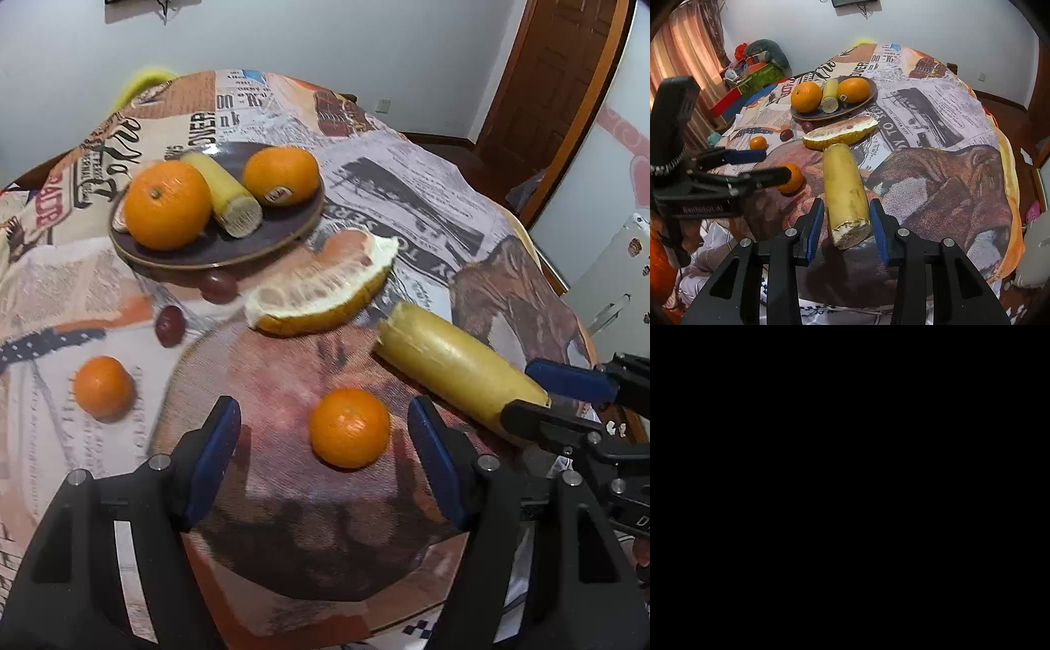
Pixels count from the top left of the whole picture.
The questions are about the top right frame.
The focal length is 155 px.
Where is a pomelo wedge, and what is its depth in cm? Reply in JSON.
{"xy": [843, 133], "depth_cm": 20.5}
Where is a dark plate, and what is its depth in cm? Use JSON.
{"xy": [872, 92], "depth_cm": 27.7}
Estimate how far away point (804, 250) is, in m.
0.07
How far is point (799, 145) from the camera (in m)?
0.24
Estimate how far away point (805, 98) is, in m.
0.27
